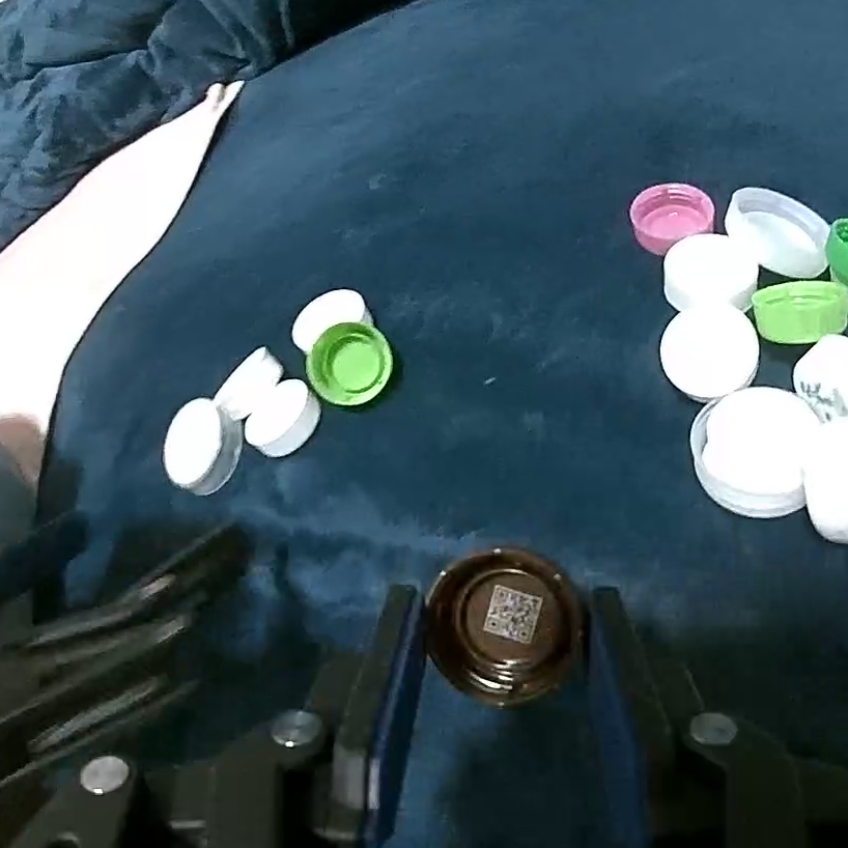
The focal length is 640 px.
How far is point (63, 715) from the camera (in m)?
0.123
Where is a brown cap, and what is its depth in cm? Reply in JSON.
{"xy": [506, 618], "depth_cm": 12.2}
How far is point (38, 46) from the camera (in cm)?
43.4
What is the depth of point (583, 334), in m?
0.213
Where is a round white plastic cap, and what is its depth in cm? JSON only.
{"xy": [708, 346], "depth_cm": 18.1}
